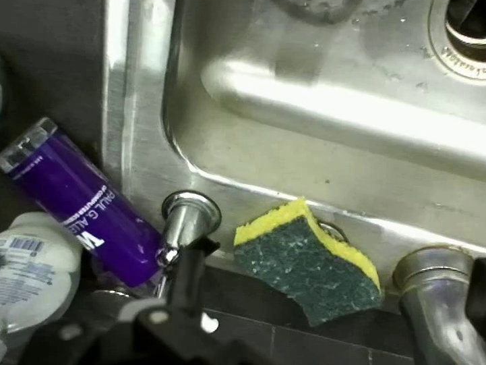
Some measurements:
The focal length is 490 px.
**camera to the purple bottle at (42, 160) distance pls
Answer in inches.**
12.8 inches.

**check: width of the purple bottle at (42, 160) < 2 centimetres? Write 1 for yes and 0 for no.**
0

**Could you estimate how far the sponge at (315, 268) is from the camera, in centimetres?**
37.5 centimetres.

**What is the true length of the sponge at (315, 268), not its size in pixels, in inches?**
4.4 inches.

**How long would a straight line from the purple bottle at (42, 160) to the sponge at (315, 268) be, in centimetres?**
20.7 centimetres.

